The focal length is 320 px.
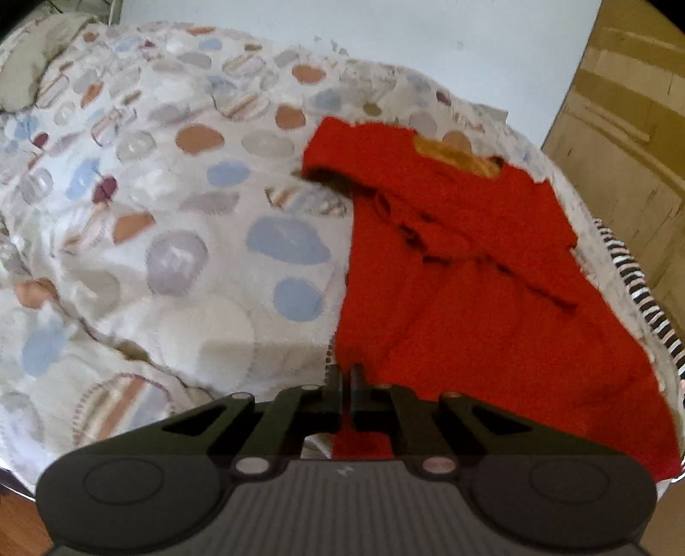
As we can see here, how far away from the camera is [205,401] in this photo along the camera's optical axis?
0.17 meters

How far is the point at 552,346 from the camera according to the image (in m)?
0.23

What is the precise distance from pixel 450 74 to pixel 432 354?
1.42m

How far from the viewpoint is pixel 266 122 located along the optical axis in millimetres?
379

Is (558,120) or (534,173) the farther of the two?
(558,120)

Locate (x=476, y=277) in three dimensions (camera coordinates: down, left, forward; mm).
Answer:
(-17, -114, 261)

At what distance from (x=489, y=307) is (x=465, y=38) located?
1392 mm

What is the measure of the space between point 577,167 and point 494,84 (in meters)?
0.53

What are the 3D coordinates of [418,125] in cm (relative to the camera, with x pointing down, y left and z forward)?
(-29.9, -12.7, 48.8)

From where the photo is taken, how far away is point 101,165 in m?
0.27

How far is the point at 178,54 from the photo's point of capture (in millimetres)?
394

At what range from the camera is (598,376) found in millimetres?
212

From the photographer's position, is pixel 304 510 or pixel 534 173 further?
pixel 534 173

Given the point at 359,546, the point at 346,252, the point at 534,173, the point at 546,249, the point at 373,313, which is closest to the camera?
the point at 359,546

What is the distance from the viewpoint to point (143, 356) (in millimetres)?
177

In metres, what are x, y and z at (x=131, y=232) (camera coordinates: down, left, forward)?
(-0.056, 0.188, 0.228)

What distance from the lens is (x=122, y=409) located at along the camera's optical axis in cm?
14.7

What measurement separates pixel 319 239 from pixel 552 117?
1.61 meters

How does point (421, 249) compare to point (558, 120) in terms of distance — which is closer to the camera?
point (421, 249)

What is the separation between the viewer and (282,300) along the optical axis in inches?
8.46

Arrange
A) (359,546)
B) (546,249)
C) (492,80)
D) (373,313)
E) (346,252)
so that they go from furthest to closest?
(492,80), (546,249), (346,252), (373,313), (359,546)

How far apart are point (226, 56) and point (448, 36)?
1073 mm

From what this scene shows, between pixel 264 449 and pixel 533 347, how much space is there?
226 millimetres
